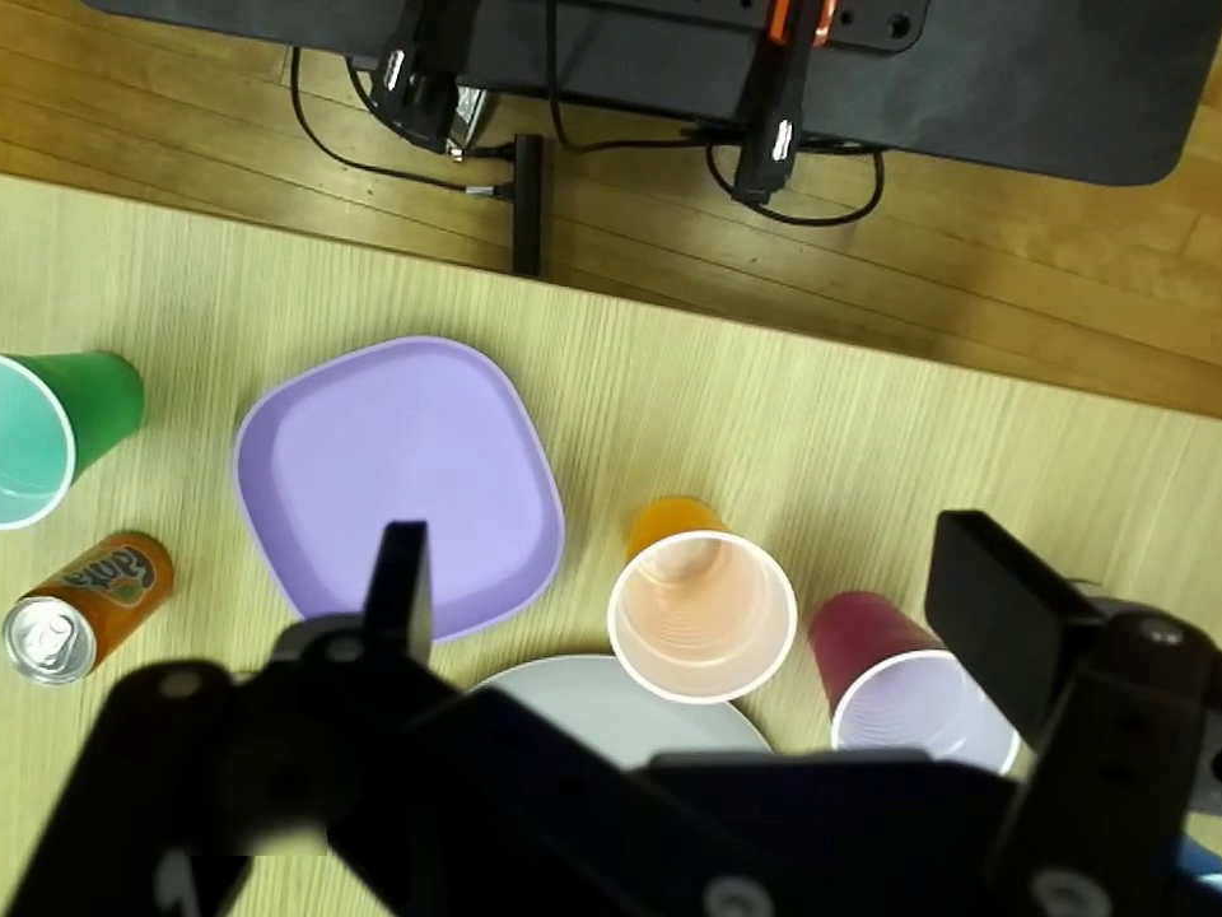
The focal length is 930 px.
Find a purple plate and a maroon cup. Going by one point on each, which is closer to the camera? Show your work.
Purple plate: pixel (396, 471), depth ~ 58.2 cm
Maroon cup: pixel (866, 643), depth ~ 50.4 cm
Comparison: 50.4 < 58.2
Closer: maroon cup
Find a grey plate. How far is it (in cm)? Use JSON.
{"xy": [624, 702], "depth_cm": 60.4}
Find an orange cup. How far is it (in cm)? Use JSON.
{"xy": [700, 625], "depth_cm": 53.3}
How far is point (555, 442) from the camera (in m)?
0.571
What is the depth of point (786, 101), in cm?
45.6
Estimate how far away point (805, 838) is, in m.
0.087
